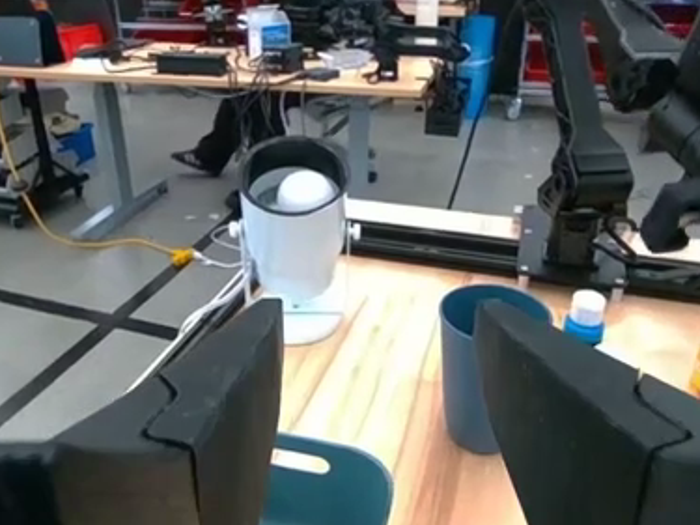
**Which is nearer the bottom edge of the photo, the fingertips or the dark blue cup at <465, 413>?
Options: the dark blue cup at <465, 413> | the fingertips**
the dark blue cup at <465, 413>

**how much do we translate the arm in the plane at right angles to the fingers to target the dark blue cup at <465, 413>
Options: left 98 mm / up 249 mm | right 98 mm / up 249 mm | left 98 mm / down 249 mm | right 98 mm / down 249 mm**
right 98 mm / down 249 mm

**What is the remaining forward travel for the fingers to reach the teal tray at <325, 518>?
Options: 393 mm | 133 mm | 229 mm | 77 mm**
229 mm

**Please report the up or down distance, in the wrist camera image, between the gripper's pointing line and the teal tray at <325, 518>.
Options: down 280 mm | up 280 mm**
down 280 mm

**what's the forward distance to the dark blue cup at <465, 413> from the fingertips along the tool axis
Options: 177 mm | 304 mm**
304 mm

